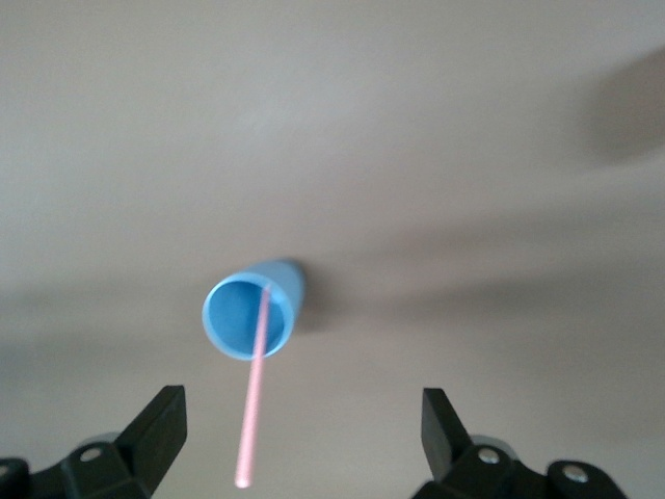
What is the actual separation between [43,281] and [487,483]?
574 millimetres

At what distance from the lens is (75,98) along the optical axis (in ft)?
1.442

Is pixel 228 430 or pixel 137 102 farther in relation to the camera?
pixel 228 430

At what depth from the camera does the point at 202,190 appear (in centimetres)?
44.3

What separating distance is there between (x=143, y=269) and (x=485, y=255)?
38.9 cm

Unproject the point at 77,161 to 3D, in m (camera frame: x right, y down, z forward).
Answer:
(-0.296, -0.103, 0.457)

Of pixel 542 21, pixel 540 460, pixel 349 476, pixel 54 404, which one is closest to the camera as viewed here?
pixel 542 21

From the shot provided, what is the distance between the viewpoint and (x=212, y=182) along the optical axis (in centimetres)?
43.9

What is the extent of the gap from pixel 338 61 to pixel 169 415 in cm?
35.7

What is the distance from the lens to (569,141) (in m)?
0.379

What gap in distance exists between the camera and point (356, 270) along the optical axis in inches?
17.29

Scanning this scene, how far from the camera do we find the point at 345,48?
1.274ft

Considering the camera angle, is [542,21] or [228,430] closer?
[542,21]

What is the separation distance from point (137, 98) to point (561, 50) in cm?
42.4

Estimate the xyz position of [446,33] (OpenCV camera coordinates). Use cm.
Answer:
(10.4, -20.3, 37.3)

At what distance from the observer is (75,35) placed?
42.3 cm

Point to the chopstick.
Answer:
(255,394)

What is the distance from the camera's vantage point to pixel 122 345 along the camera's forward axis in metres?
0.507
